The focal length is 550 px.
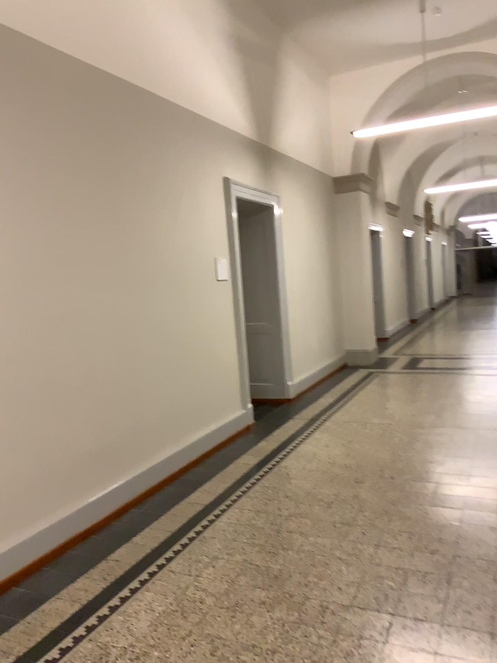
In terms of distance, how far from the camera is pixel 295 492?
379 cm

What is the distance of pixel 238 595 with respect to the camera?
8.62 ft

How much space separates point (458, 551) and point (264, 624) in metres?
1.14

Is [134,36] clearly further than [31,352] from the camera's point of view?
Yes

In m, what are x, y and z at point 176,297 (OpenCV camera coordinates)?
(-0.59, -0.22, 4.58)

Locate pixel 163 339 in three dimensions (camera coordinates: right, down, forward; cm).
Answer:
(-67, 12, 440)

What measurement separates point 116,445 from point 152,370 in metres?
0.67

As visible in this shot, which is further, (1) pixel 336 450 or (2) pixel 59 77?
(1) pixel 336 450

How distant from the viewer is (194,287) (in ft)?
15.9

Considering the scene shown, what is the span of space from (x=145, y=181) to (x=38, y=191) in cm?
114

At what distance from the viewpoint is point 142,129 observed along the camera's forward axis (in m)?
4.24

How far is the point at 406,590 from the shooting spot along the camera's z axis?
2570 mm

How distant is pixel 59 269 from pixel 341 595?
2.41m

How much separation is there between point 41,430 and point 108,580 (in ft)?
3.07

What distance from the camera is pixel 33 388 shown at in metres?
3.16

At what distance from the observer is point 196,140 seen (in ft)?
16.4

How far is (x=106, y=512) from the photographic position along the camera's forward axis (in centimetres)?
359

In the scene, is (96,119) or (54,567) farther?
(96,119)

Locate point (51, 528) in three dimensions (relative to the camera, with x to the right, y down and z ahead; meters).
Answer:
(-1.14, 1.19, 3.19)

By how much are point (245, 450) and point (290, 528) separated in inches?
61.5

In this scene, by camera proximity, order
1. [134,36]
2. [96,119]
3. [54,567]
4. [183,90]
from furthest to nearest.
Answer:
[183,90] > [134,36] > [96,119] > [54,567]

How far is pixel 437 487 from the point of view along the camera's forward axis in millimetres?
3705

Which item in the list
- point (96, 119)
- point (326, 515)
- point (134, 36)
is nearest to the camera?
point (326, 515)
